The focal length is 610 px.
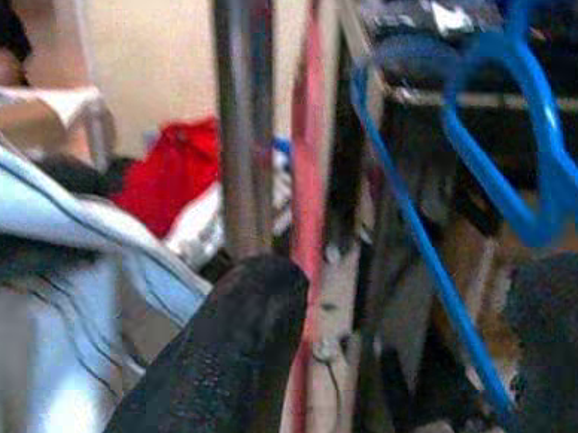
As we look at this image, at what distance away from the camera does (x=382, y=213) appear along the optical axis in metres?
0.68

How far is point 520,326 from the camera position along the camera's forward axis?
90 millimetres

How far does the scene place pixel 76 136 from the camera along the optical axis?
1345 mm

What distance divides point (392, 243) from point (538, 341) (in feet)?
2.07

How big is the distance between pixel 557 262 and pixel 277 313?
0.04 meters

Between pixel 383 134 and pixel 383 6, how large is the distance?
20.6 centimetres

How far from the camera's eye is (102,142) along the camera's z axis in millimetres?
1387

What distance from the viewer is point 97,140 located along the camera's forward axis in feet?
4.48

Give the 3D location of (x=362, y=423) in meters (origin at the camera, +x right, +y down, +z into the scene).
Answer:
(0.108, 0.302, 0.869)

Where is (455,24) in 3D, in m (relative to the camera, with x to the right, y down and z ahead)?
(0.193, -0.224, 0.680)

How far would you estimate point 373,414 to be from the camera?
864 mm

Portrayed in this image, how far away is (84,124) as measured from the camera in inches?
51.71

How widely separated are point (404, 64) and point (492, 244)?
1.364 feet

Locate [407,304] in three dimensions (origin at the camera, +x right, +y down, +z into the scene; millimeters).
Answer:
(155, 115, 773)

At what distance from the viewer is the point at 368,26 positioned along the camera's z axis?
708 mm

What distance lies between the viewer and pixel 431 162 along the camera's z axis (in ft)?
2.11
